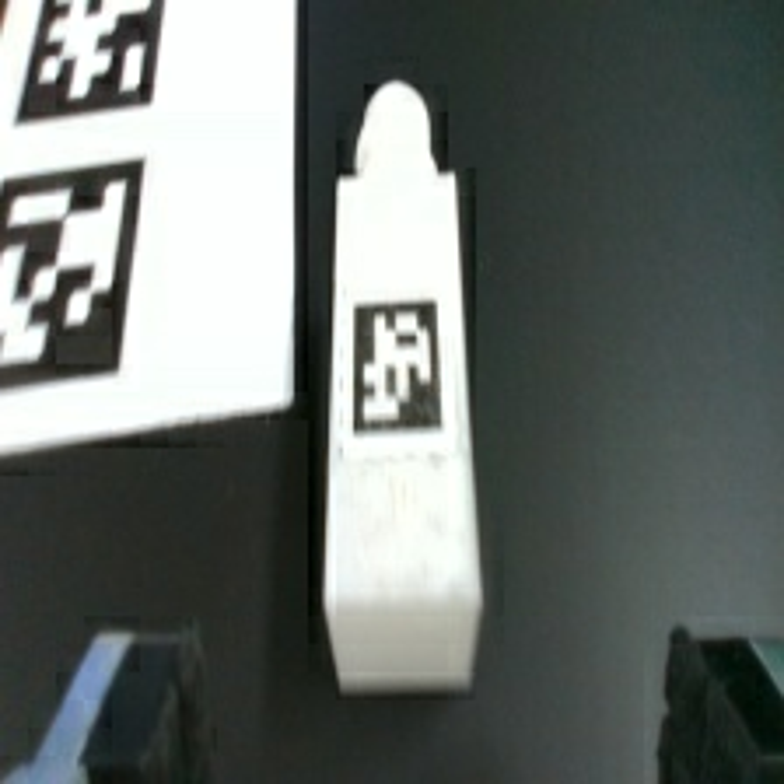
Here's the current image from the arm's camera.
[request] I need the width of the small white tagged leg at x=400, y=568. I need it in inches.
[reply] 1.1 inches
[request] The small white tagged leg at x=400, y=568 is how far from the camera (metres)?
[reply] 0.109 metres
